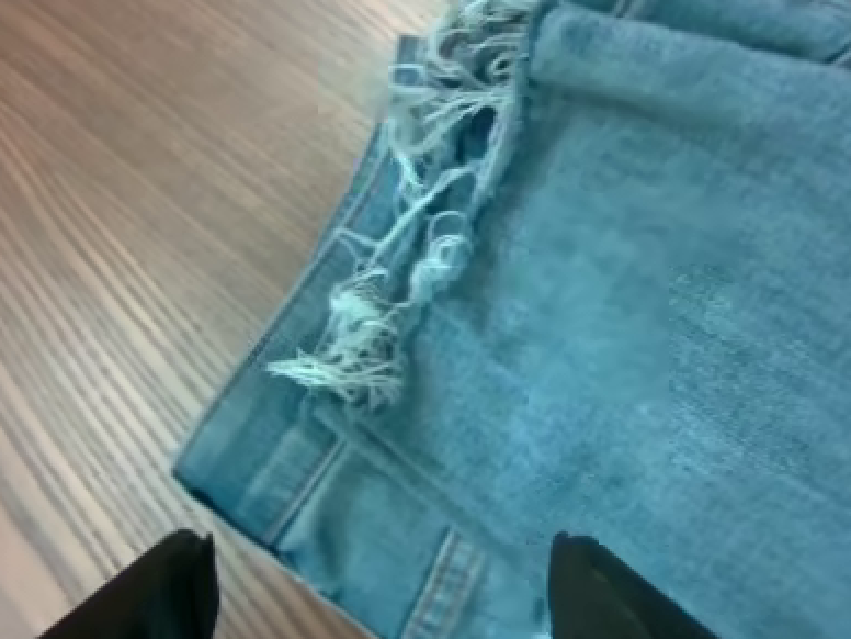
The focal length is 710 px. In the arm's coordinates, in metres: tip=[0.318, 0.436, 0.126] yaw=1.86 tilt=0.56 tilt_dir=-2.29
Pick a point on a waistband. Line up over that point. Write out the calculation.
Waistband: at (378, 626)
Going straight down, the gripper lands at: (518, 438)
Gap right in the image: about -0.045 m
Gap up in the image: about -0.063 m
Image right, in the arm's axes = (cos(yaw), sin(yaw)) = (cos(1.86), sin(1.86)) = (-0.285, 0.958)
Image up, in the arm's axes = (-sin(yaw), cos(yaw)) = (-0.958, -0.285)
Move = gap right * image right + gap up * image up = -0.045 * (-0.285, 0.958) + (-0.063) * (-0.958, -0.285) = (0.073, -0.025) m
Target = tip + move = (0.318, 0.436) + (0.073, -0.025) = (0.391, 0.411) m
Distance to move = sqrt(0.073^2 + (-0.025)^2) = 0.077 m
Lined up before moving (within 0.02 m)? 0.077 >= 0.02, so no
